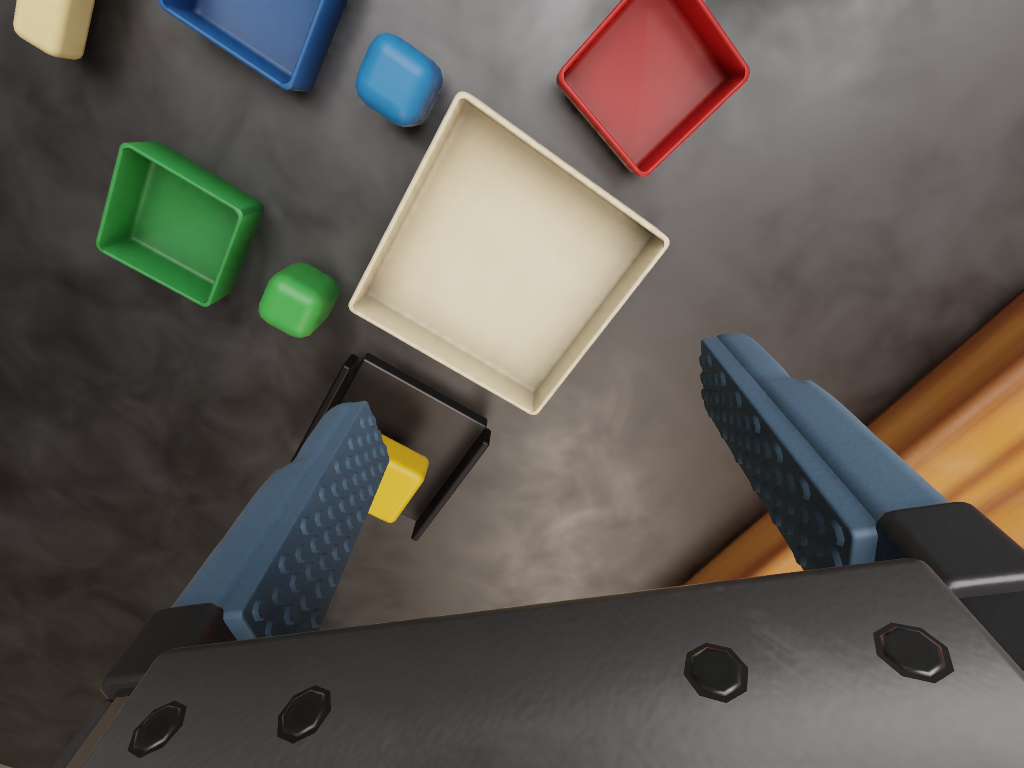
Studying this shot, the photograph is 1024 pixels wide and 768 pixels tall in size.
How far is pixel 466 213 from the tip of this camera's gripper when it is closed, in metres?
0.23

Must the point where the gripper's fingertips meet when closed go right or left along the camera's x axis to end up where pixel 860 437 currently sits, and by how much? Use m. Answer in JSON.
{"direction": "right", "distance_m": 0.044}

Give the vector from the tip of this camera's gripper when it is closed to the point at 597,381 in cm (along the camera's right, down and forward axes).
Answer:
(5.6, -0.6, 24.7)

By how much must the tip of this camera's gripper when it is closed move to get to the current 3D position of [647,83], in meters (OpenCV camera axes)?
(0.069, -0.169, 0.159)

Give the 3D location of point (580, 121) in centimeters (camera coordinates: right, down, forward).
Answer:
(3.9, -15.0, 29.3)

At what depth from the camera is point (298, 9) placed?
270mm

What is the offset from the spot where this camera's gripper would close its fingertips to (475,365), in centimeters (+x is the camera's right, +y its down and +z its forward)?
(-3.0, -1.7, 22.8)

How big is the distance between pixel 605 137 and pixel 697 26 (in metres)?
0.07

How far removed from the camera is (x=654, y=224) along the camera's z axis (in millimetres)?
317

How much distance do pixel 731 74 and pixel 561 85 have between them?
0.09m

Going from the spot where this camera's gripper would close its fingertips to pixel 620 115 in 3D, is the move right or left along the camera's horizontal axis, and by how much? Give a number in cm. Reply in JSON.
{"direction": "right", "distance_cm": 5.6}

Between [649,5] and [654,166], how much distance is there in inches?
3.14

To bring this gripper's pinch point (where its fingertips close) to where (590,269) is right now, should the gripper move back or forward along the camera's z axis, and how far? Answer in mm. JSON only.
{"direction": "forward", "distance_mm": 207}

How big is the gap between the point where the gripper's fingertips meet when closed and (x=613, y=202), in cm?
19.7

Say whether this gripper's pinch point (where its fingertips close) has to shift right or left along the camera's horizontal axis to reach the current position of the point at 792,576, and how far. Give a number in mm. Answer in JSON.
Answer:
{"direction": "right", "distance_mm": 20}

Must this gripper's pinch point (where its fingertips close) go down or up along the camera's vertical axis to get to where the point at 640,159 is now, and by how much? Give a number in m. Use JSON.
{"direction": "up", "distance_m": 0.135}

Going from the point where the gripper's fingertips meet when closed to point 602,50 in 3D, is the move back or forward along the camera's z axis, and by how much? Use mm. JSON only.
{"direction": "forward", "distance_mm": 153}

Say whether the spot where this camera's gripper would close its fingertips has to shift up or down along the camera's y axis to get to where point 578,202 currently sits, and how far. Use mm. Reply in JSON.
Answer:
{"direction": "up", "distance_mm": 114}

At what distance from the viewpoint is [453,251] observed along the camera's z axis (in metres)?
0.33

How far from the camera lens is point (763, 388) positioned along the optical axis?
0.290 feet
